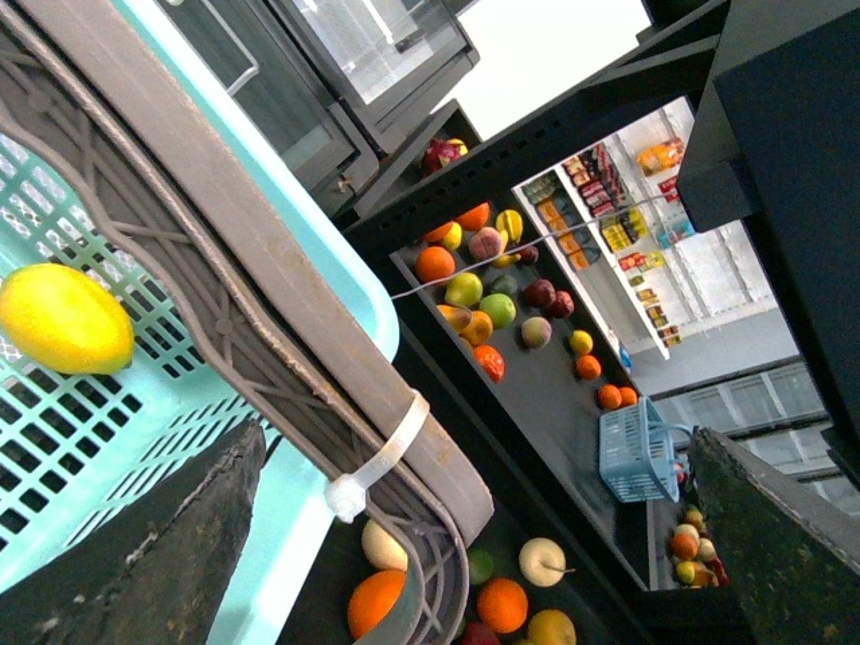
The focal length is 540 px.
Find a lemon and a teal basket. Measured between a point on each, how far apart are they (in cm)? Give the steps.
Lemon: at (62, 319), depth ~ 31.3 cm
Teal basket: at (360, 293), depth ~ 32.6 cm
Difference in the image plane ~ 17.6 cm
Depth difference = 32.6 - 31.3 = 1.3 cm
Total distance = sqrt(difference in the image plane**2 + depth difference**2) = sqrt(17.6**2 + 1.3**2) = 17.6 cm
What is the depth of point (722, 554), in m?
0.093
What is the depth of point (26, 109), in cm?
9.4
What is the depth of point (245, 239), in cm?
10.6
